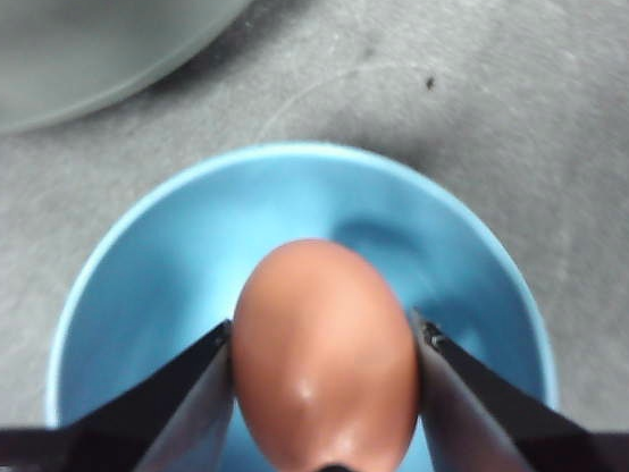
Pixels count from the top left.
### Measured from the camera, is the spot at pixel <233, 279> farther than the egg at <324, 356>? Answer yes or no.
yes

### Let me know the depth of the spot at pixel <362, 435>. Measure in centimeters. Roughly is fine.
Roughly 10 centimeters from the viewpoint.

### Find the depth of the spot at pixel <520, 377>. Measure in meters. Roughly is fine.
Close to 0.10 meters.

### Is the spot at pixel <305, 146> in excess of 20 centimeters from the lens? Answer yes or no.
no

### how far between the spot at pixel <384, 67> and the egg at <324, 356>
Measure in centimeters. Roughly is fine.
Roughly 12 centimeters.

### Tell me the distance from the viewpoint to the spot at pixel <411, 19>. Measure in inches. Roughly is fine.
Its depth is about 7 inches.

